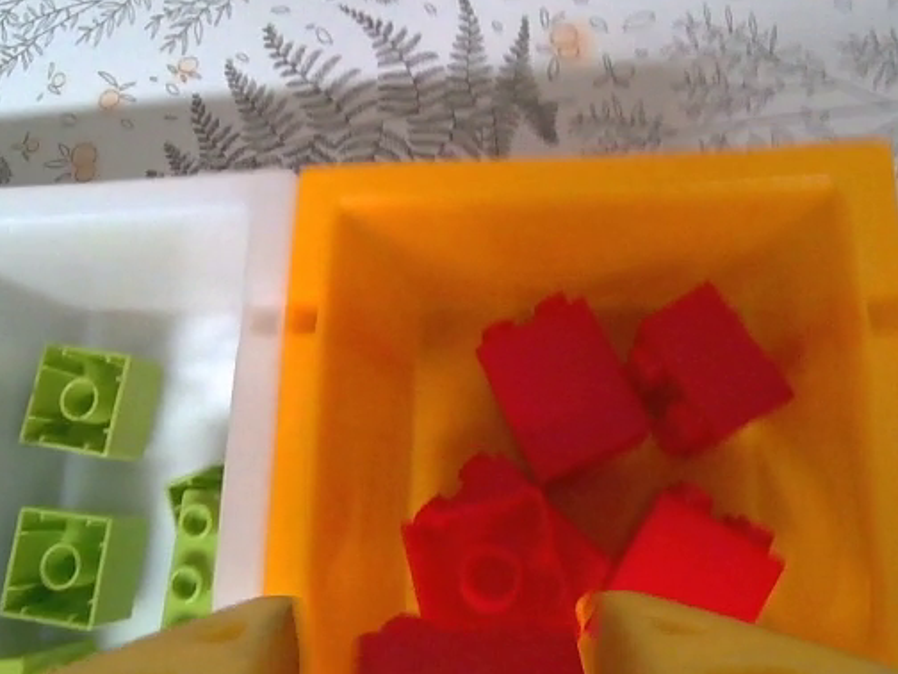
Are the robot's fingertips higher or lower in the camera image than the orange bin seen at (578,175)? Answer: In the camera image, the robot's fingertips appear lower than the orange bin seen at (578,175).
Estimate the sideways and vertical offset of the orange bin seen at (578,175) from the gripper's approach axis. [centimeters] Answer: Shift 2.7 centimeters right and 4.6 centimeters up.
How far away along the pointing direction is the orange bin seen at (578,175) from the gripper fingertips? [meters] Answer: Looks like 0.074 meters.
